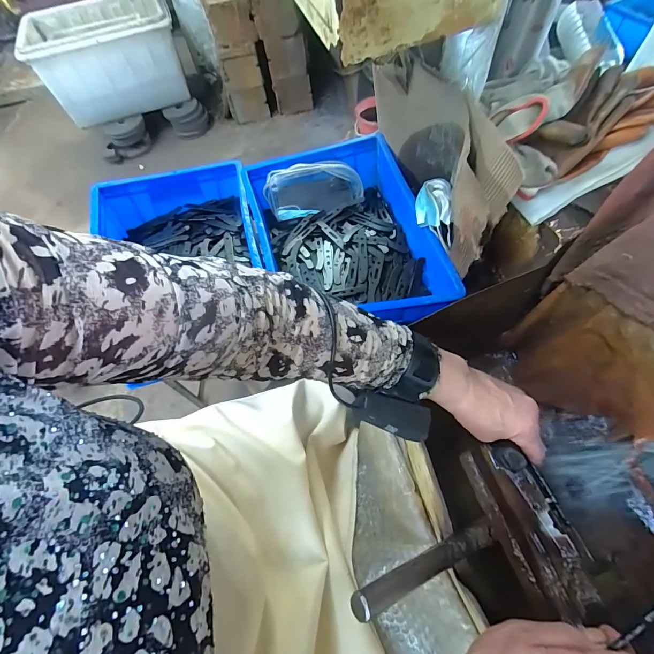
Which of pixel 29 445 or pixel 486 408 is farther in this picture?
pixel 486 408

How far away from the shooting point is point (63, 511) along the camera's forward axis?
156mm

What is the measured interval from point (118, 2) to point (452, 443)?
237.3cm

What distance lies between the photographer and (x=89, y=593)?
0.153 meters

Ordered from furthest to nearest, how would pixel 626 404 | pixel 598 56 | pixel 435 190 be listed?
pixel 435 190 → pixel 598 56 → pixel 626 404

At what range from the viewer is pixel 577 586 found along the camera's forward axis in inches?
12.81

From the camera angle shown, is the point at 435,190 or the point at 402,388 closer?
the point at 402,388

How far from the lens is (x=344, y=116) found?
2.132m

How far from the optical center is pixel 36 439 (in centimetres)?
16.0

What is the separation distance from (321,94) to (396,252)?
1846 millimetres

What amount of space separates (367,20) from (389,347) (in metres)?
0.329

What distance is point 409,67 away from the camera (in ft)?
1.678

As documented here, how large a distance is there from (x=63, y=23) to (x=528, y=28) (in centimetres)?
212.4

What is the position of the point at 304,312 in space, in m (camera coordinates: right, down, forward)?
(-0.018, -0.011, 0.270)

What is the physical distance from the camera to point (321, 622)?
42.7 centimetres

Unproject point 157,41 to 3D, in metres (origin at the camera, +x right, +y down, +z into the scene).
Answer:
(-0.778, -1.308, 1.604)

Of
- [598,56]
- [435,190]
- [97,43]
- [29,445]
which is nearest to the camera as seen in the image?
[29,445]

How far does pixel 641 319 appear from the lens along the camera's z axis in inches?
13.12

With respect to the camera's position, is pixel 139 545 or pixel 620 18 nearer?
pixel 139 545

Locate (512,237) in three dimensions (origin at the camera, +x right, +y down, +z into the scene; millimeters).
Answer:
(272, -130, 511)

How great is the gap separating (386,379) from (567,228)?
0.314m

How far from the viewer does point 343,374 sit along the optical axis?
1.006 feet

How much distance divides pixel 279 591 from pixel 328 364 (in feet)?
1.095
